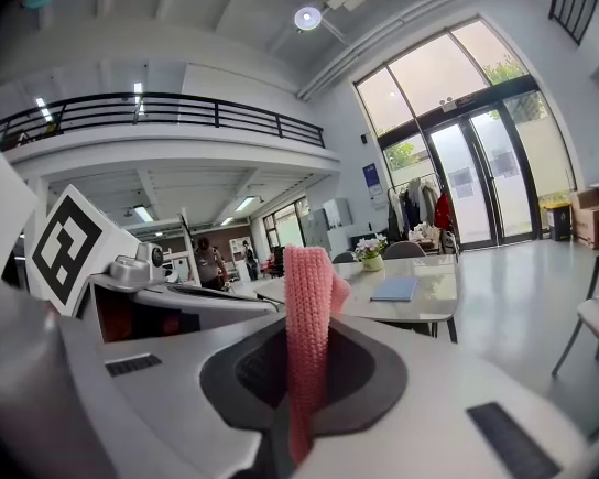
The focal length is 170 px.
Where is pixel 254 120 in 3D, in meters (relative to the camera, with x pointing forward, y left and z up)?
(2.819, 0.926, 2.359)

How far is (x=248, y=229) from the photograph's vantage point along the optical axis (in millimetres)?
5732

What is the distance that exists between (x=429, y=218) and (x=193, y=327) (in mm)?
3196

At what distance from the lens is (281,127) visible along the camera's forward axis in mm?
3131

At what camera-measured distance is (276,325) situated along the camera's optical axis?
3.46 inches

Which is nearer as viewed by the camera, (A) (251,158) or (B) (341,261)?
(B) (341,261)

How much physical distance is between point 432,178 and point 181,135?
4183 millimetres

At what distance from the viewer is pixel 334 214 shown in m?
3.814

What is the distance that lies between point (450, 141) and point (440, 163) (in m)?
0.488

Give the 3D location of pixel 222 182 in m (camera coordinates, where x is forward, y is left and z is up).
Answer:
(3.567, 1.795, 1.310)

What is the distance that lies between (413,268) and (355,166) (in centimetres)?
337.9

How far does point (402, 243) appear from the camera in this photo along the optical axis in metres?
1.155

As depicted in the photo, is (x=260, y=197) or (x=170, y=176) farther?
(x=260, y=197)

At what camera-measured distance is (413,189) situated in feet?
8.240

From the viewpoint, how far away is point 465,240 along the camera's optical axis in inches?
90.16

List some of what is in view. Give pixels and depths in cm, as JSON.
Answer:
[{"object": "knitted strip", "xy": [307, 322], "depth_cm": 7.5}]

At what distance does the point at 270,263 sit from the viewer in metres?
5.455

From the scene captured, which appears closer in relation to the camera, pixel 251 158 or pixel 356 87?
pixel 251 158
